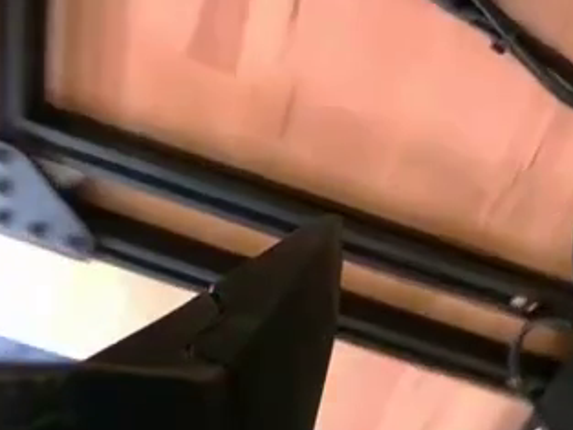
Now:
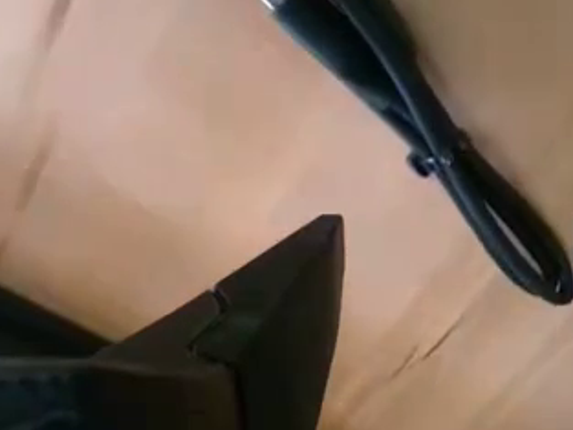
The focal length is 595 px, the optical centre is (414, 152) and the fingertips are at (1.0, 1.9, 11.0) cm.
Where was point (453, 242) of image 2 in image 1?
[528, 91]
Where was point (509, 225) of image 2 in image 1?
[557, 73]
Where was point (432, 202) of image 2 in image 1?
[510, 68]
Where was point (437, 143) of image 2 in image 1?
[505, 32]
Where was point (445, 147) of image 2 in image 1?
[510, 33]
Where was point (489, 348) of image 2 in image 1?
[565, 153]
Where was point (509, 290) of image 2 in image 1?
[568, 112]
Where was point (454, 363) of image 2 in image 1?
[547, 168]
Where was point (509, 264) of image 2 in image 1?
[563, 96]
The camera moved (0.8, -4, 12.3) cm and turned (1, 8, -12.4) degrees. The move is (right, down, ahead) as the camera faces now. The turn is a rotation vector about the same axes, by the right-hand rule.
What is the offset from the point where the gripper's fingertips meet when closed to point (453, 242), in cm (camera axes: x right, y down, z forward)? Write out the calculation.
Match in image 1: (528, 91)
Lens distortion: small
Corrected for the turn = (528, 91) rotated by (-1, -8, 12.4) degrees = (453, 119)
Parallax in y = 119 - 242 = -123 px
Pixels from centre = 119 - 152 = -33 px
Depth = (focal length · move down - pixels from centre · move ahead) / parallax = (595 · (-4) - (-33) · 12.3) / (-123) = (-2380 - (-405.9)) / (-123) = -1974.1 / (-123) = 16.0 cm
Right of the camera = (x - centre x) · depth / focal length = (453 - 414) · 16.0 / 595 = 1.0 cm
Down from the camera = (y - centre y) · depth / focal length = (242 - 152) · 16.0 / 595 = 2.4 cm
From the fingertips = (right, down, depth) - fingertips = (1.0, 2.4, 16.0) - (1.0, 1.9, 11.0) = (0.0, 0.5, 5.0) cm
Between the fingers? no
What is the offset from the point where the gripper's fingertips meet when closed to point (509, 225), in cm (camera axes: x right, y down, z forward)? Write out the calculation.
Match in image 1: (557, 73)
Lens distortion: small
Corrected for the turn = (557, 73) rotated by (-1, -8, 12.4) degrees = (484, 108)
Parallax in y = 108 - 225 = -117 px
Pixels from centre = 108 - 152 = -44 px
Depth = (focal length · move down - pixels from centre · move ahead) / parallax = (595 · (-4) - (-44) · 12.3) / (-117) = (-2380 - (-541.2)) / (-117) = -1838.8 / (-117) = 15.7 cm
Right of the camera = (x - centre x) · depth / focal length = (509 - 414) · 15.7 / 595 = 2.5 cm
Down from the camera = (y - centre y) · depth / focal length = (225 - 152) · 15.7 / 595 = 1.9 cm
From the fingertips = (right, down, depth) - fingertips = (2.5, 1.9, 15.7) - (1.0, 1.9, 11.0) = (1.5, 0.0, 4.7) cm
Between the fingers? no
